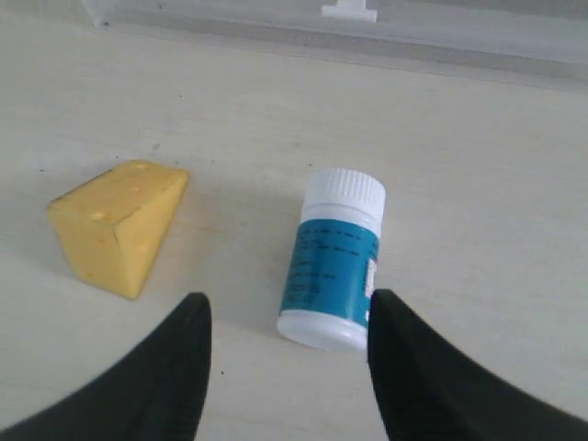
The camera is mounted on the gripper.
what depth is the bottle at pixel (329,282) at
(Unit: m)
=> 0.170
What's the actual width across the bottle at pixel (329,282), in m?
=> 0.034
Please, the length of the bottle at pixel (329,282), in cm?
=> 7.4
